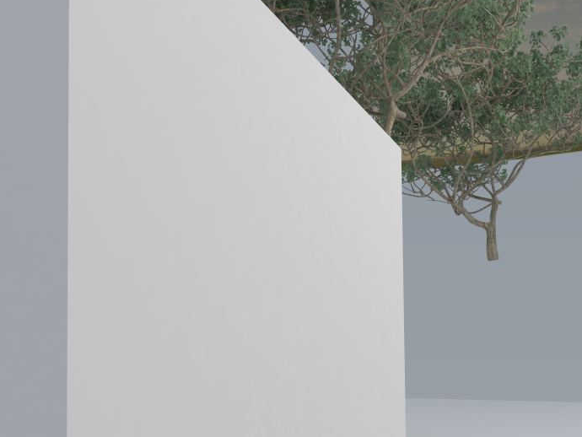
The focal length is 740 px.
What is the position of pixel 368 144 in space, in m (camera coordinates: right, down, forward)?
(0.50, -0.47, 4.79)

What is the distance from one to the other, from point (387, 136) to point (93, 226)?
3.74 m

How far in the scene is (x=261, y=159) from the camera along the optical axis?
3.01 meters

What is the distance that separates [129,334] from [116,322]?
0.23 ft

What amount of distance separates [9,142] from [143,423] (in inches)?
32.3

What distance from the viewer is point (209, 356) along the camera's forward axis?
97.2 inches

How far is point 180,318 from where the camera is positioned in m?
2.29

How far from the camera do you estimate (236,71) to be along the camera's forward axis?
282 cm

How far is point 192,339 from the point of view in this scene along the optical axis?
236 cm

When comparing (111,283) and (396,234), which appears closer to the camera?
(111,283)

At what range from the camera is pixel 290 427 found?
317cm

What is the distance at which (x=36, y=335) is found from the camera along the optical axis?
179 centimetres

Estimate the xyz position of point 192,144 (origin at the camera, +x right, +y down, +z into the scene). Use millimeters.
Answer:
(-315, -235, 2444)

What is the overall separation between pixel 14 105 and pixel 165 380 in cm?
86

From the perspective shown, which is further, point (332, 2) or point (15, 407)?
point (332, 2)

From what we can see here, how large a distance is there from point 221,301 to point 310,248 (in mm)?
1048

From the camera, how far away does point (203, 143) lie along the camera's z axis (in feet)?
8.27

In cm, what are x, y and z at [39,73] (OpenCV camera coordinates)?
(-61, -35, 187)

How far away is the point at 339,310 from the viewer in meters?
3.99

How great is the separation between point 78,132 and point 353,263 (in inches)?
104

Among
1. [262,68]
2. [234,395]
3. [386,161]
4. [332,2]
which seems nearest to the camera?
[234,395]

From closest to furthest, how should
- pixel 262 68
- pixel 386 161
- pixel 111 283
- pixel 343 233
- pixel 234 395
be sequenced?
pixel 111 283 < pixel 234 395 < pixel 262 68 < pixel 343 233 < pixel 386 161

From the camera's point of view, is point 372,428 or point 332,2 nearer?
point 372,428
